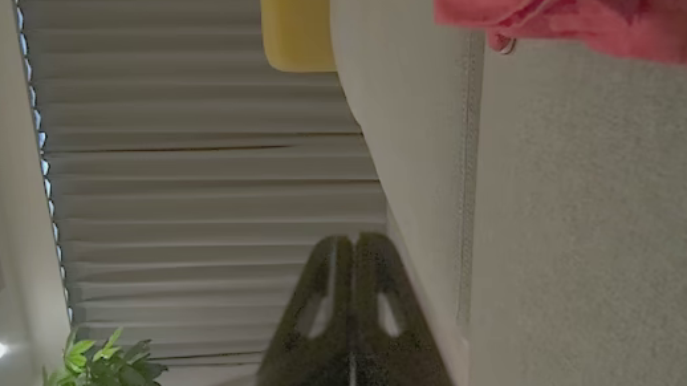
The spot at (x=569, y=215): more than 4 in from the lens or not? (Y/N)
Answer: Y.
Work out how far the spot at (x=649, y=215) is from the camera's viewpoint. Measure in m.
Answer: 0.207 m.
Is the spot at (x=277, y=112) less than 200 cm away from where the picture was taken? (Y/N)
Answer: N.
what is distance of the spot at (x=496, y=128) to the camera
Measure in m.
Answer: 0.378 m.
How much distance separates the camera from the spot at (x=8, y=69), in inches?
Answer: 148.5 in.
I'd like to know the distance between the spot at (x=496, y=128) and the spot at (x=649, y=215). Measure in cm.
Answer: 17.6 cm.
